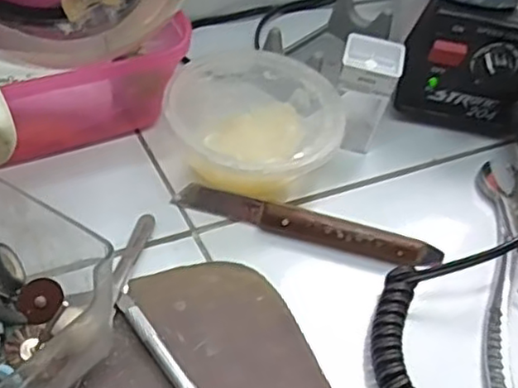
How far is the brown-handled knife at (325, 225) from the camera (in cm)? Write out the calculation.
Edge pixels: (180, 192), (441, 263)
Real size parallel to the image plane: about 15.2 cm
Size in pixels = sqrt((441 - 180)^2 + (263 - 192)^2) = 270 px
Focal length: about 640 px
Distance = focal length * real size / size in pixels = 640 * 15.2 / 270 = 36.0 cm
